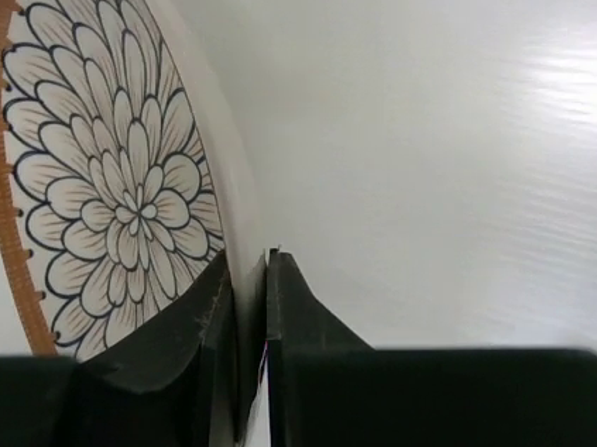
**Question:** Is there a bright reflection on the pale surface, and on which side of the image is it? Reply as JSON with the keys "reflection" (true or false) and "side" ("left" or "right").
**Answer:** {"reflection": true, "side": "right"}

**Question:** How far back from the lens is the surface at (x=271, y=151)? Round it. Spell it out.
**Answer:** Twenty-two centimetres.

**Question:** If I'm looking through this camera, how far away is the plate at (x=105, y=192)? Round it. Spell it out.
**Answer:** Twenty-one centimetres.

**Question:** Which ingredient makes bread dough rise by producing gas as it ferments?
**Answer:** Yeast

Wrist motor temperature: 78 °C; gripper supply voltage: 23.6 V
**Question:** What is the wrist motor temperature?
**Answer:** The wrist motor temperature is 78 °C.

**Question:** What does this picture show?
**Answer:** A dark gripper is at the rim of a cream plate with a black-outlined flower pattern, above a shiny pale surface.

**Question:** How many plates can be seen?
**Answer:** Just one

